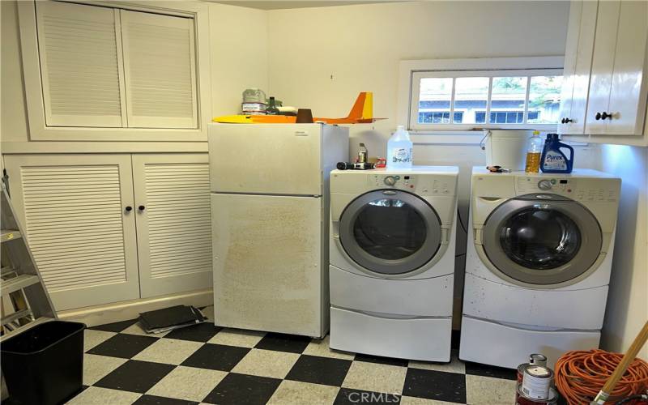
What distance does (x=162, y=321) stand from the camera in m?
2.58

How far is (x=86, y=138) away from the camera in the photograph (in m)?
2.46

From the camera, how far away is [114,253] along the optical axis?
8.65ft

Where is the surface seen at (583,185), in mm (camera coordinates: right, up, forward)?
(1178, 79, 1854)

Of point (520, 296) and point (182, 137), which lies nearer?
point (520, 296)

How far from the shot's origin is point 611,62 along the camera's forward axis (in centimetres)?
165

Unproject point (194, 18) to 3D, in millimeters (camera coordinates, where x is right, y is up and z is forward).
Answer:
(-841, 1199, 2658)

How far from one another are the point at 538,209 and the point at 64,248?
8.82 feet

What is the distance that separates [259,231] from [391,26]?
1619mm

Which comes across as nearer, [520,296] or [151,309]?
[520,296]

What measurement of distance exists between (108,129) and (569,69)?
2.66 metres

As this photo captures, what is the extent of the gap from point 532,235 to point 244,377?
1.59 meters

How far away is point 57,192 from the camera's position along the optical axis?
8.06 feet

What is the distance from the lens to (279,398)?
1.90 metres

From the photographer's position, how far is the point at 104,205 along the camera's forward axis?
8.43 ft

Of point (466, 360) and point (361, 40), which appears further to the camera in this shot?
point (361, 40)

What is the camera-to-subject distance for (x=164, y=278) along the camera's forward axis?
2.79 meters

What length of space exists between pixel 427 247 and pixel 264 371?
1056 millimetres

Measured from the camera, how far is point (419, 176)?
2041mm

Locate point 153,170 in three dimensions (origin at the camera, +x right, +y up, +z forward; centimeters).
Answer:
(-111, 21, 265)

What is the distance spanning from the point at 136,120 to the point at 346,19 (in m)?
1.55
